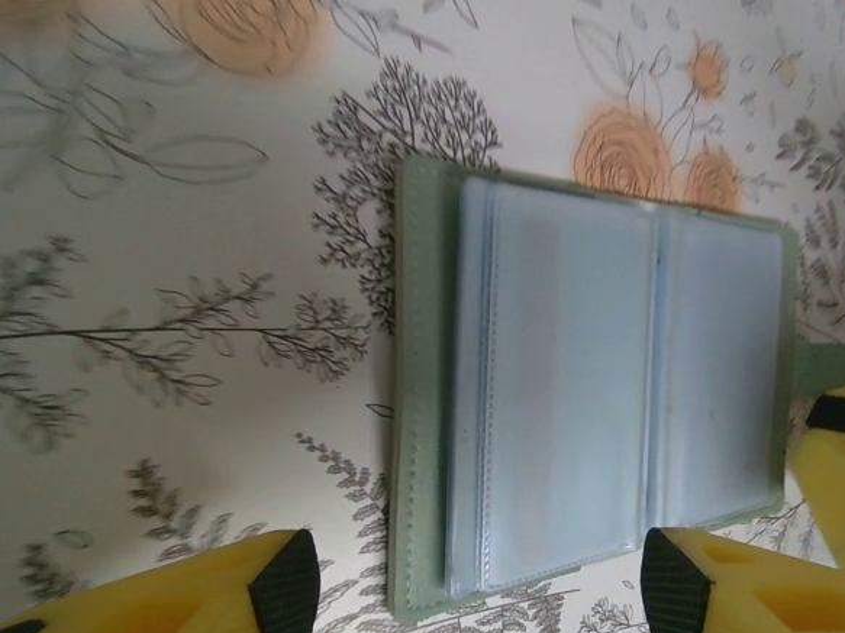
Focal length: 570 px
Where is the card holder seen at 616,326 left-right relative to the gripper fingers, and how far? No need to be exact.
Roughly 4 centimetres right for the card holder seen at 616,326.

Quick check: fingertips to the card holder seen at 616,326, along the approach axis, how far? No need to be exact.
That'd be 7 centimetres.

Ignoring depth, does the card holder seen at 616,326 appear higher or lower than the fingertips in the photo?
In the photo, the card holder seen at 616,326 appears higher than the fingertips.

